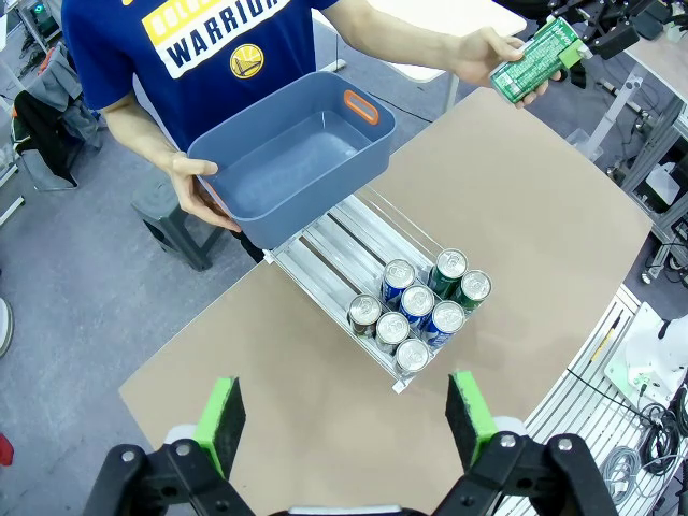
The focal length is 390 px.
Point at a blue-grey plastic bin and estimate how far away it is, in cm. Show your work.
Position in the image: (294, 160)
Endpoints: (220, 204), (371, 97)
Apparent size = √((371 − 220)² + (204 − 97)²) = 185 px
Real size ≈ 29.5 cm
Depth = focal length × real size ÷ apparent size = 390 × 29.5 ÷ 185 = 62.2 cm
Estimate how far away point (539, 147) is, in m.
0.862
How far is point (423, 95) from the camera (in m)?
2.144
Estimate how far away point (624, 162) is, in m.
1.874
